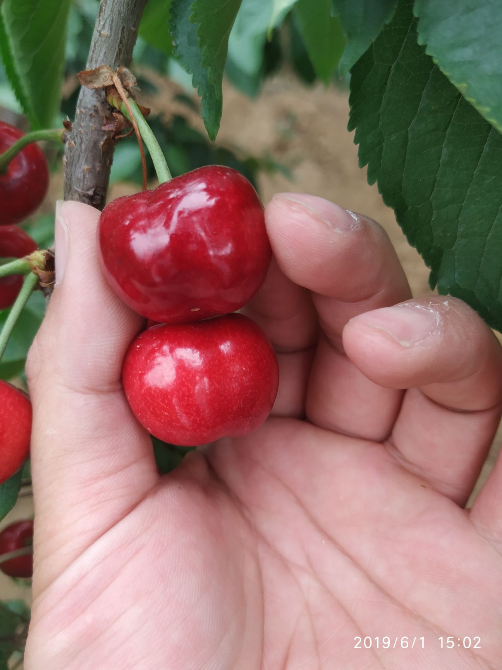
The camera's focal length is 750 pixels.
Q: Is the red cherry located at column 186, row 246 at less than 18 cm from the camera?
A: yes
Q: I'd like the distance from the camera to the cherry stem located at column 134, row 125. [centimeters] Leave out the unit.
A: 13.4
Q: Kindly provide the distance between the spot at pixel column 427, row 146 and the green stem located at column 148, row 140. [centimeters] Leave out the unit.
A: 4.9
